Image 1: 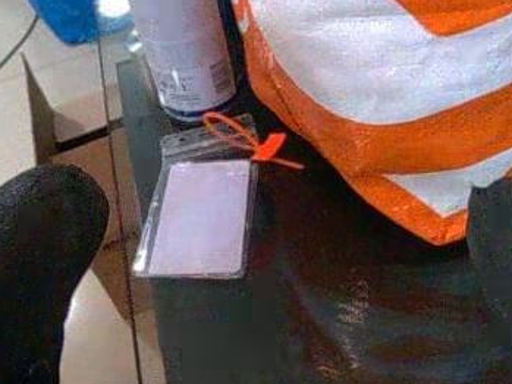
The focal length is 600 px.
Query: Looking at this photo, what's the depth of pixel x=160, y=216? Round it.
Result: 0.36 m
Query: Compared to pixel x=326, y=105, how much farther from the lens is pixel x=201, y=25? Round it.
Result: 0.09 m
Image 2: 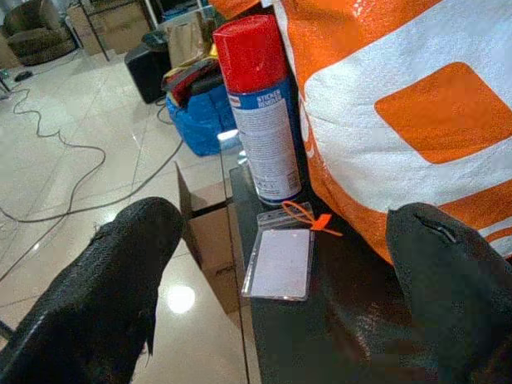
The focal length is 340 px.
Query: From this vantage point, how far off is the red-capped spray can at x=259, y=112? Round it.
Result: 0.34 m
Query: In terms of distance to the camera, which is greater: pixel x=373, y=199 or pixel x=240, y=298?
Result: pixel x=240, y=298
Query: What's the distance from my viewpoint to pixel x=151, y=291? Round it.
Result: 0.08 m
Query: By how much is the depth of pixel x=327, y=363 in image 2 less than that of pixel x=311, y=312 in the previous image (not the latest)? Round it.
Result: 0.04 m
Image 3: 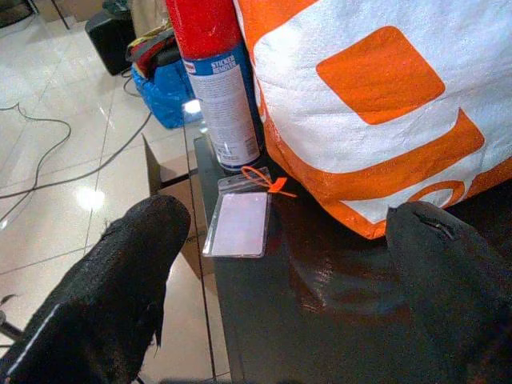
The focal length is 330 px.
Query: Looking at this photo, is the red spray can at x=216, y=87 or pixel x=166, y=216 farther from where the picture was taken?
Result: the red spray can at x=216, y=87
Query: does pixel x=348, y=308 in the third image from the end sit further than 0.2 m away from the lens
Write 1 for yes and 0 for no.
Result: 1
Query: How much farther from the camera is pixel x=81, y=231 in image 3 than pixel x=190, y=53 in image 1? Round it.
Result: 0.86 m
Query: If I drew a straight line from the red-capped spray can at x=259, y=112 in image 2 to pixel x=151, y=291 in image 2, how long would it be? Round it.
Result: 0.28 m
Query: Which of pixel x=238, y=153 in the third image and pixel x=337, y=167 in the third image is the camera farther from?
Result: pixel x=238, y=153 in the third image
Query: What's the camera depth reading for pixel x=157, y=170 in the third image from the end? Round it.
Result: 0.40 m
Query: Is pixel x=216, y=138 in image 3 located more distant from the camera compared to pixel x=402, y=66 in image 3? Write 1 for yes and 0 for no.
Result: 1
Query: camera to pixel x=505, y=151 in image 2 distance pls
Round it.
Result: 0.21 m
